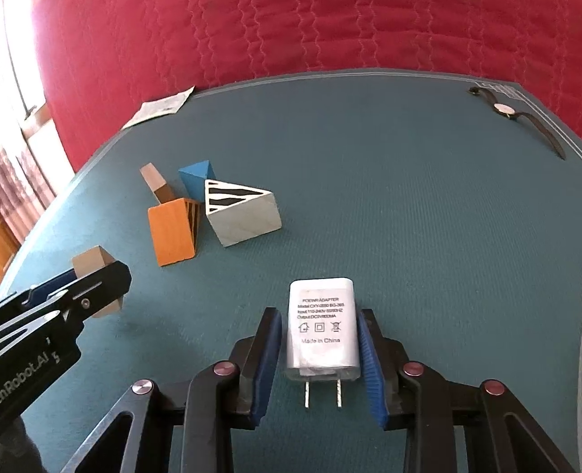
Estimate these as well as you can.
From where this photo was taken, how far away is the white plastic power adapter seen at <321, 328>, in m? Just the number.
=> 0.108
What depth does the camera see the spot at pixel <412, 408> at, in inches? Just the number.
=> 2.4
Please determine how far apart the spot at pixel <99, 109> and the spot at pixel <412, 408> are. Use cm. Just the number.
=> 81.5
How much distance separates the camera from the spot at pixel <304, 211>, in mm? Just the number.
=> 190
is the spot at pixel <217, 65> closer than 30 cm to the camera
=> no
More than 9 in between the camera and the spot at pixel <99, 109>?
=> yes
